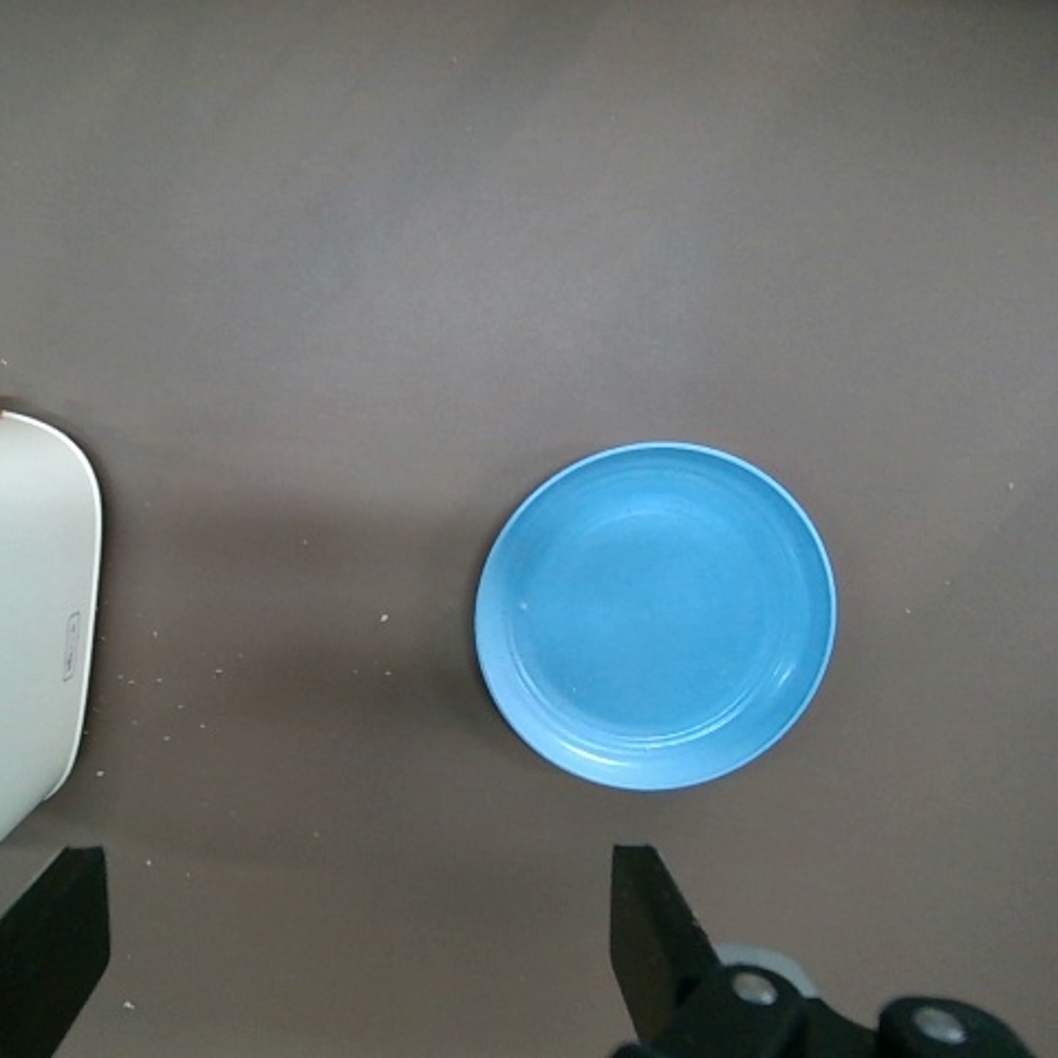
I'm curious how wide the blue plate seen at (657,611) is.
7.8 in.
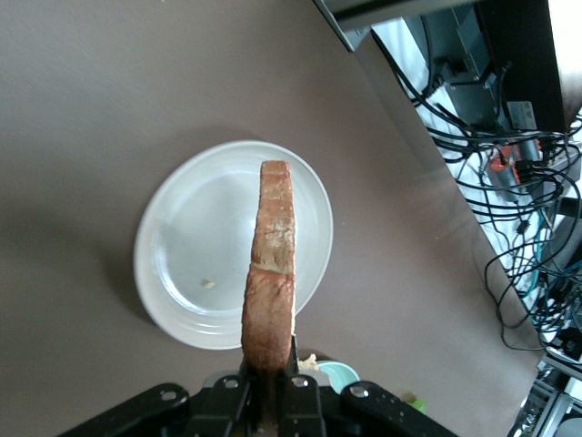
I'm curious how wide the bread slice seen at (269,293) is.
0.6 in.
